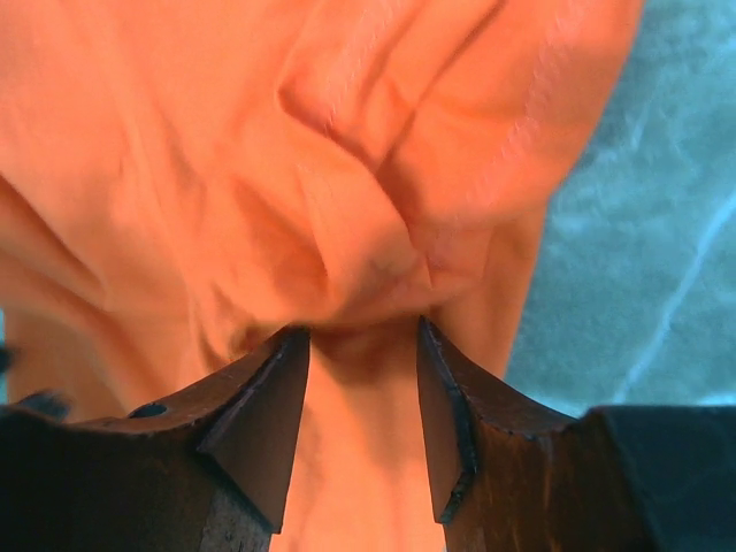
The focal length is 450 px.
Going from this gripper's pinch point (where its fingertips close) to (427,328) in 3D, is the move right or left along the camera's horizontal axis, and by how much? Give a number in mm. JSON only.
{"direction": "right", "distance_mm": 20}

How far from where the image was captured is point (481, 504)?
0.063 metres

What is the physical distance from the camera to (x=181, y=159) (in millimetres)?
144

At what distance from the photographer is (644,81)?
0.386ft

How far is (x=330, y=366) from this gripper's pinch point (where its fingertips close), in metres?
0.020

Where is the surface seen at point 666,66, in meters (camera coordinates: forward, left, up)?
(0.115, -0.075, 0.054)

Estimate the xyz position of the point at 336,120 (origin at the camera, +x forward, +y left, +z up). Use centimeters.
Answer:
(12.8, 1.2, 4.4)

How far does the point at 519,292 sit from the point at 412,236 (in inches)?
1.46

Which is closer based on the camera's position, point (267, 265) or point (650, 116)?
point (650, 116)

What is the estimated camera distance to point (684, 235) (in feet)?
0.418

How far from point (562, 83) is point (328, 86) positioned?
6.2cm

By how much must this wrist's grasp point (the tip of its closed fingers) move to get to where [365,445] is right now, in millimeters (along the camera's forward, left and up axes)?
(19, -1, -46)

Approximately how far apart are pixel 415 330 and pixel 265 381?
66 millimetres

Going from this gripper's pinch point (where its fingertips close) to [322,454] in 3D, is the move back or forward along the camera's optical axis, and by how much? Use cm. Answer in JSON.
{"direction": "forward", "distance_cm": 2.5}

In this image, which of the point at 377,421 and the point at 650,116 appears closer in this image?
the point at 650,116

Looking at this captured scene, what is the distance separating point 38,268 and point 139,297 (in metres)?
0.041

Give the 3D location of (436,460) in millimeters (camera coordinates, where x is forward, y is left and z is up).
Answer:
(100, -13, -42)

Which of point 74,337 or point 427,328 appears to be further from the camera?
point 74,337

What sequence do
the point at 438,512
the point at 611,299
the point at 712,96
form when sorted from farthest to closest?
the point at 611,299 > the point at 712,96 > the point at 438,512

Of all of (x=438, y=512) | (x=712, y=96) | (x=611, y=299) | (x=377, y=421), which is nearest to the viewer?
(x=438, y=512)

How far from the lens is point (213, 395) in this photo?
8.5 centimetres

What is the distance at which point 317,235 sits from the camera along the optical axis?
0.454ft

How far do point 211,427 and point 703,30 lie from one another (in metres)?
0.143

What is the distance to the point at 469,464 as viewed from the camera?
0.065 m

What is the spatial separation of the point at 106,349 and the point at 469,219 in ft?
0.479

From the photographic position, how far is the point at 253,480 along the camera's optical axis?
0.087 m

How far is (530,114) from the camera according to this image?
0.390 feet
